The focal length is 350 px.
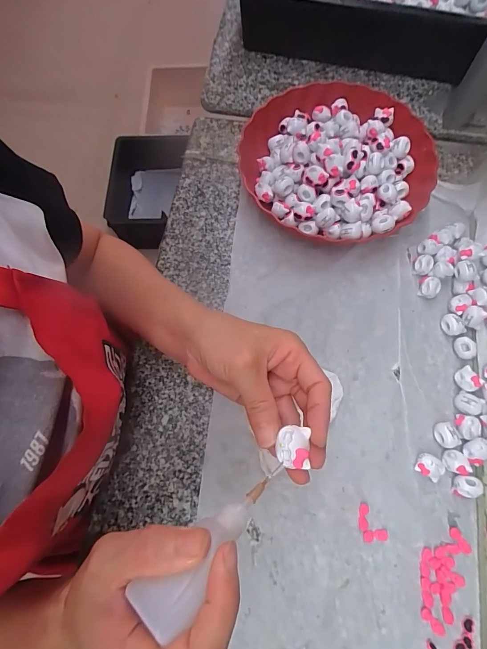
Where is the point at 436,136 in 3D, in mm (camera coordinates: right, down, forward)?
(285, -277, 510)

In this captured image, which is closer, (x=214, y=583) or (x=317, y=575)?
(x=214, y=583)

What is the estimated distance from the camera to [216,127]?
52.8 cm

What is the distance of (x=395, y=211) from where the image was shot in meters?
0.425

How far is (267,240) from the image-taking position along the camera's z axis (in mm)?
457

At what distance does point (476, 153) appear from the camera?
502 millimetres

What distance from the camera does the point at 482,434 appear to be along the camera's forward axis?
0.360 metres

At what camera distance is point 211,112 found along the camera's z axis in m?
0.538

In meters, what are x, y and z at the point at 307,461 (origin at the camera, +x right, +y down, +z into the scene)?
(0.040, 0.085, 0.214)

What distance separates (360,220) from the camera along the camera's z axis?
412 mm

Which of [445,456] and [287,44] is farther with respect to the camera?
[287,44]

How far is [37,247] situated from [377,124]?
451mm

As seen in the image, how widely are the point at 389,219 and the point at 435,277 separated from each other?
9.0 cm

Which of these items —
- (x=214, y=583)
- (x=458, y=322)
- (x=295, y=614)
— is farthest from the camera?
(x=458, y=322)

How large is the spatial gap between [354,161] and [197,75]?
1.372 meters

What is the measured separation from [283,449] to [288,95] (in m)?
0.478

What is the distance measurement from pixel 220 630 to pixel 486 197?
1.727 ft

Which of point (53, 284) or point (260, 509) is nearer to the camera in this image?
point (53, 284)

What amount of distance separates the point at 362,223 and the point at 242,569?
15.79 inches

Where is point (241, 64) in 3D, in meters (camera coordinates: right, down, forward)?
(-0.003, -0.418, 0.557)

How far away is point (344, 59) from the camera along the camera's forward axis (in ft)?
1.785

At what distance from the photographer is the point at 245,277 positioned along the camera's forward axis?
1.438 ft

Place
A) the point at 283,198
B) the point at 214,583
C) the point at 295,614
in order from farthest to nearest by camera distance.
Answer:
the point at 283,198 > the point at 295,614 > the point at 214,583
